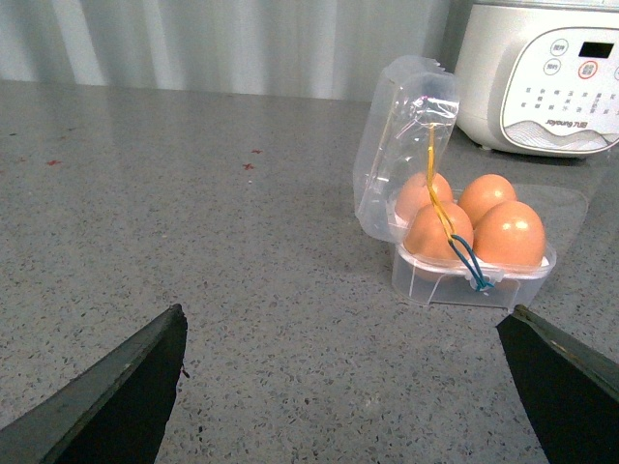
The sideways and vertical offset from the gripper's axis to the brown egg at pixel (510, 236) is 4.4 inches right and 1.7 inches down.
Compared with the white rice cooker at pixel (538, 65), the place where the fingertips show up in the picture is lower.
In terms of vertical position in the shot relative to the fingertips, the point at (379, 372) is further down.
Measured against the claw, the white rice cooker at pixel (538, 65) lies right.
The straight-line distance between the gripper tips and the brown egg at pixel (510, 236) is 6.6 inches.
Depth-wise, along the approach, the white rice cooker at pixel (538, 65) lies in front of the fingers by 14.8 inches.
